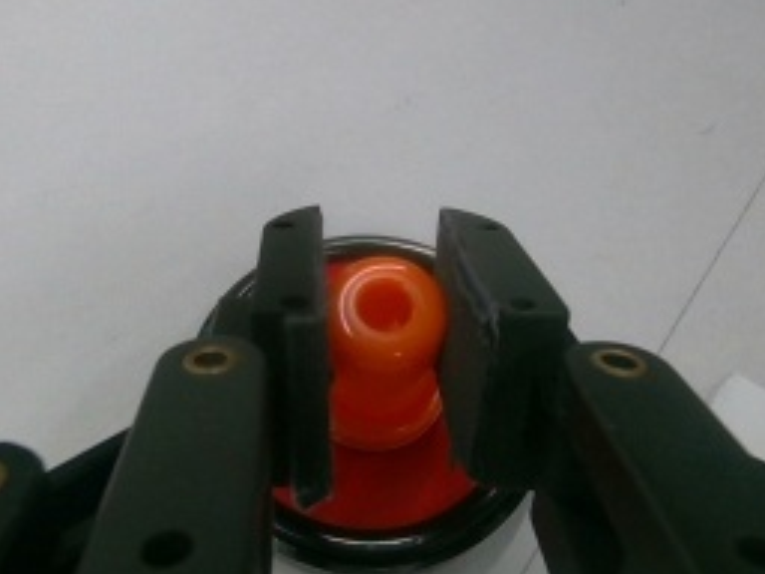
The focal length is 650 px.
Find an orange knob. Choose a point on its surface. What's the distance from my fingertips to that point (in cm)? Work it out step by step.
Where the fingertips would meet: pixel (363, 301), depth ~ 10.8 cm
Orange knob: pixel (383, 291), depth ~ 10.0 cm
Ahead = object depth - fingertip depth = 10.0 - 10.8 = -0.8 cm
Right of the fingertips ~ 0.3 cm
Down from the fingertips ~ -0.1 cm
Total distance = sqrt(ahead**2 + right**2 + down**2) = sqrt((-0.8)**2 + 0.3**2 + (-0.1)**2) = 0.9 cm
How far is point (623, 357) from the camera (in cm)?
7.4
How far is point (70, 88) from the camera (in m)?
0.18
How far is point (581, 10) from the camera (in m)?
0.19
